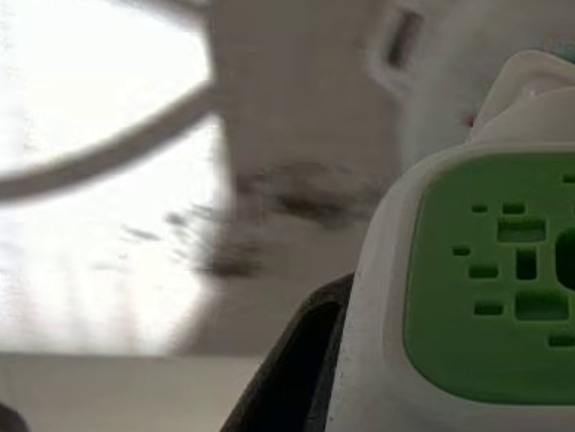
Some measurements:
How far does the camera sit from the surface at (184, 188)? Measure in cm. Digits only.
19.9
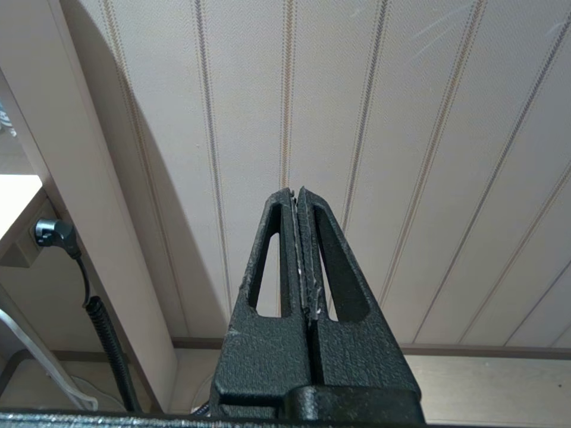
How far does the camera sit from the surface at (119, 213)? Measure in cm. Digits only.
63.7
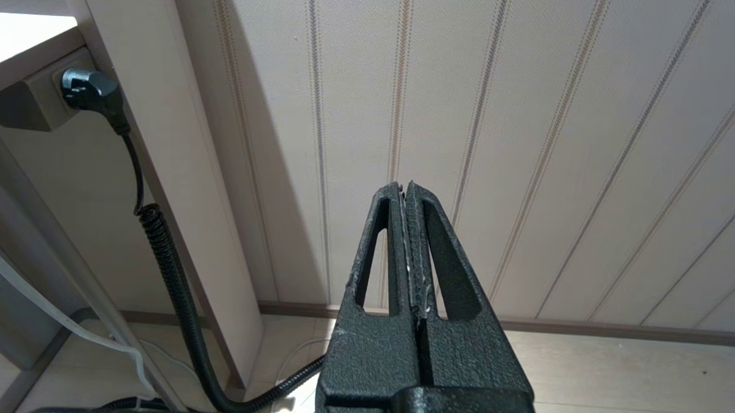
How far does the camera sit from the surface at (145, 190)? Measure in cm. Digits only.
48.9
